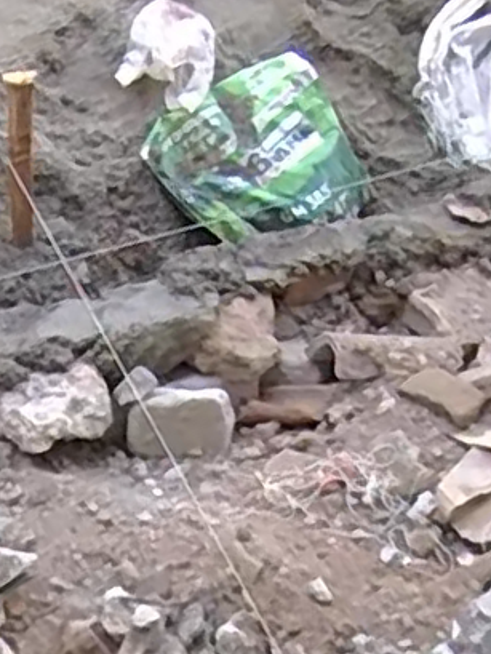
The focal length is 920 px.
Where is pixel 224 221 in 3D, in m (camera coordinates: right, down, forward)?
(-0.033, -0.156, 1.360)

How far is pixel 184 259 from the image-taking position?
1.107 metres

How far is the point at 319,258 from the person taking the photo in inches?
45.21

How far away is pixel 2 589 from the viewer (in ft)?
2.582

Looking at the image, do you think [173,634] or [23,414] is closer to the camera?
[173,634]

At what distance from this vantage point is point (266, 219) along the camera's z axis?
1.392 m

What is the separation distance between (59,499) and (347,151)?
806mm

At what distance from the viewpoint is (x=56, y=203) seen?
1312mm

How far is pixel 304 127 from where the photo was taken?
4.695ft

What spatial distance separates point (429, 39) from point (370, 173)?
0.976ft

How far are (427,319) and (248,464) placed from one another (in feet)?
1.089

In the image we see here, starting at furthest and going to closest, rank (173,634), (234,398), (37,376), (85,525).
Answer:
(234,398)
(37,376)
(85,525)
(173,634)

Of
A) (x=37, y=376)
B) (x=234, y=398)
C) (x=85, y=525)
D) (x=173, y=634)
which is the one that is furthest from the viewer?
(x=234, y=398)

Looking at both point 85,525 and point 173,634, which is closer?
point 173,634

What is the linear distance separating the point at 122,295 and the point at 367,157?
0.617 m

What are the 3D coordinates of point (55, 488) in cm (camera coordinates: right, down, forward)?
(-18.8, 15.8, 89.9)

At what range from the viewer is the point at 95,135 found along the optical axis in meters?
1.412

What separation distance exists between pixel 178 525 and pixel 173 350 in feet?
0.763

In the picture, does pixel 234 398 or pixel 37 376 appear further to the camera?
pixel 234 398

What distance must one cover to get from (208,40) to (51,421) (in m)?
0.771

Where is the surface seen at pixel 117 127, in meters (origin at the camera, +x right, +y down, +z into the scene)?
(-0.201, -0.313, 1.420)

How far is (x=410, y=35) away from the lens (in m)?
1.627

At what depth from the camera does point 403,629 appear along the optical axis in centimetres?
79.6
